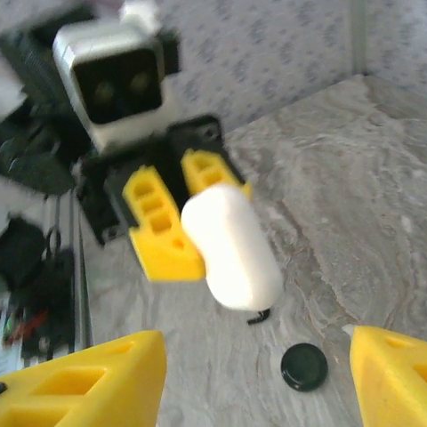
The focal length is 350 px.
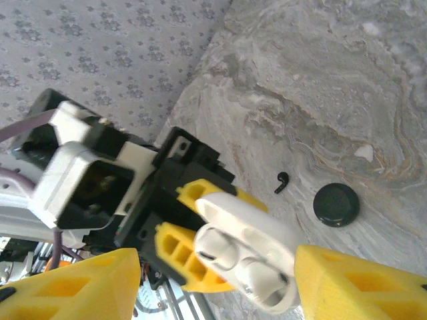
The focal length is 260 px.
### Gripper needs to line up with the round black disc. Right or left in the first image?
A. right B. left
A

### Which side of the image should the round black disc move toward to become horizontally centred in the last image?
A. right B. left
B

